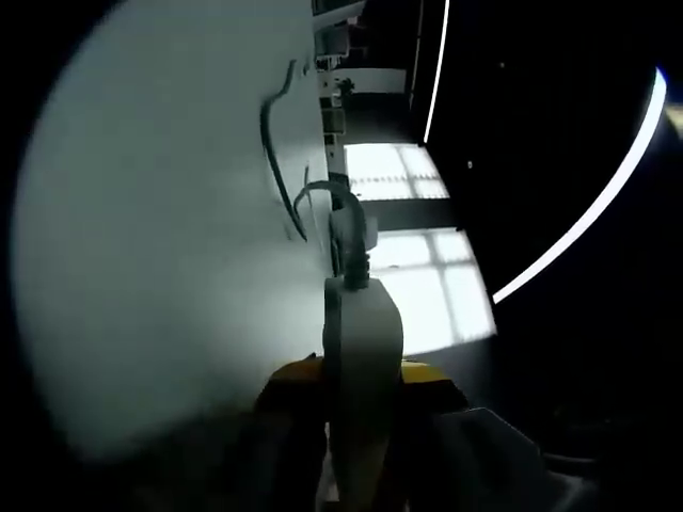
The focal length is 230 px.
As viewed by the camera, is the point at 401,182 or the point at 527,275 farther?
the point at 401,182

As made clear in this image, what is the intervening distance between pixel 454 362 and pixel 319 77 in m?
3.89

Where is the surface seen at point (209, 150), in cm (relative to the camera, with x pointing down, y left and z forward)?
(-5.7, 8.0, 9.3)

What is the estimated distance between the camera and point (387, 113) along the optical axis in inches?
196.30

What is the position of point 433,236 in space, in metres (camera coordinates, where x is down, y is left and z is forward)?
(-0.298, -1.156, 3.218)

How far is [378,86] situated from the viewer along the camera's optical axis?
4.32 meters

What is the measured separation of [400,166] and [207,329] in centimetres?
436.2

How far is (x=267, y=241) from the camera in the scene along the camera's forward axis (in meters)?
0.19

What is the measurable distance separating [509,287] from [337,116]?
301.3 centimetres

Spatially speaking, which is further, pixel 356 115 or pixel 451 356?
pixel 356 115

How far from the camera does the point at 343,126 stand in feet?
9.11

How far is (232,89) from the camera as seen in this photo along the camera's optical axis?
10.3cm

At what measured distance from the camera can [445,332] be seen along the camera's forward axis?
100.17 inches

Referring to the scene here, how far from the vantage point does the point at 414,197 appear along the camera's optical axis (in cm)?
358.8

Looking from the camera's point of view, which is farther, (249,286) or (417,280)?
(417,280)

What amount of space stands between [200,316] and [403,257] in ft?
9.99

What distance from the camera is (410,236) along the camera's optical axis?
3211 millimetres

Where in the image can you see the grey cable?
(273, 162)
